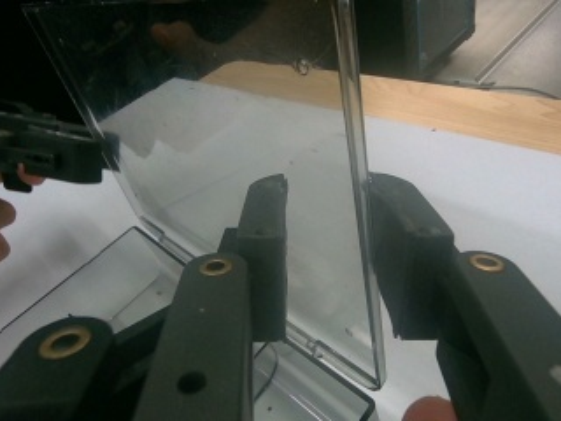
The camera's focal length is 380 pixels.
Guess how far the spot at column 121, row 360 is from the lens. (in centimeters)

~6.2 cm

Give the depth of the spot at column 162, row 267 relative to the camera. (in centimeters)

~26.6 cm

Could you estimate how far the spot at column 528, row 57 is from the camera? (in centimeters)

~155.6 cm

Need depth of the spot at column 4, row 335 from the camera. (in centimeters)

~20.8 cm

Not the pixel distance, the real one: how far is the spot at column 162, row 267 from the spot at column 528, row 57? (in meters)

~1.854 m

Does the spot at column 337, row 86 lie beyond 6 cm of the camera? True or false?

true

